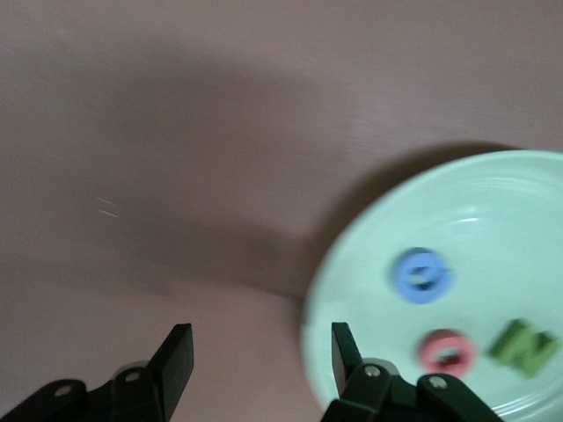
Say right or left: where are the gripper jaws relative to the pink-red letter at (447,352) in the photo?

left

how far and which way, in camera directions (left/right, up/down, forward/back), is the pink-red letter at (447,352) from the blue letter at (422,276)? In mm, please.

23 to the right / 50 down / 17 forward

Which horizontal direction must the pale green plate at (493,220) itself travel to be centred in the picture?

left

